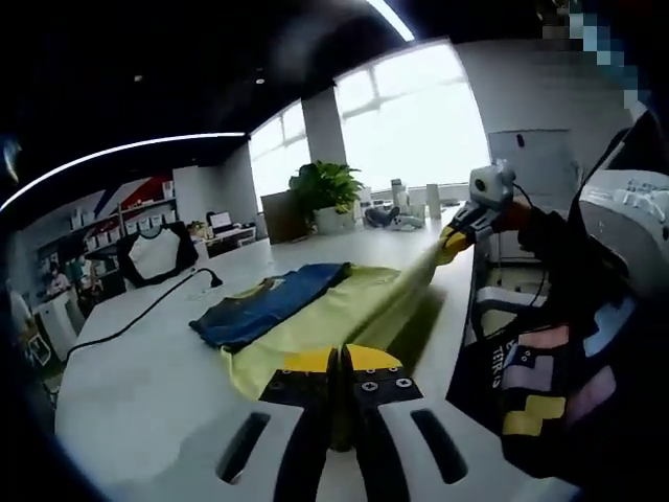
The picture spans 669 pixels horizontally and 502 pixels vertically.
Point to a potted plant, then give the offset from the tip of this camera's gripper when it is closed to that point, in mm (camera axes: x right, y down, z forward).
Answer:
[329, 188], offset (-55, -328, 879)

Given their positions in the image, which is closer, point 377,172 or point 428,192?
point 428,192

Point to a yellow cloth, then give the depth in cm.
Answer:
(361,301), 32.6 cm

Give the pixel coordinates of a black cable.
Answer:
(134,323)

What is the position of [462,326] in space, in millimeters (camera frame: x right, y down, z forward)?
(144, 94, 221)

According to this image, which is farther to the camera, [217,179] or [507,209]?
[217,179]

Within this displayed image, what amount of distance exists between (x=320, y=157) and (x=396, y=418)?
3.278m

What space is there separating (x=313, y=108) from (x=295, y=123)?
1.703ft

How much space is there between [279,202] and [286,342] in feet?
3.078

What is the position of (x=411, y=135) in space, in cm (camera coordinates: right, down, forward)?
(80.3, -130.3, 221.5)

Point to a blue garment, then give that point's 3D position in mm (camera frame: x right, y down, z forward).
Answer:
(267, 303), at (-132, 98, 363)

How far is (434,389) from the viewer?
149mm

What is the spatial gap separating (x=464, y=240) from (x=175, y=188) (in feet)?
18.259

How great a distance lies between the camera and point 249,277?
0.584 meters

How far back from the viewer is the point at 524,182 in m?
1.370

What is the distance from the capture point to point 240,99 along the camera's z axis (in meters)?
2.607

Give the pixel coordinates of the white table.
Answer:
(136, 387)

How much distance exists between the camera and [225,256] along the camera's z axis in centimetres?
100.4

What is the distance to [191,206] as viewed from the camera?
4.216 meters

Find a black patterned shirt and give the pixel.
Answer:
(554, 377)

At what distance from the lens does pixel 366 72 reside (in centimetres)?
219.8

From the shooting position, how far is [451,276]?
1.183 ft
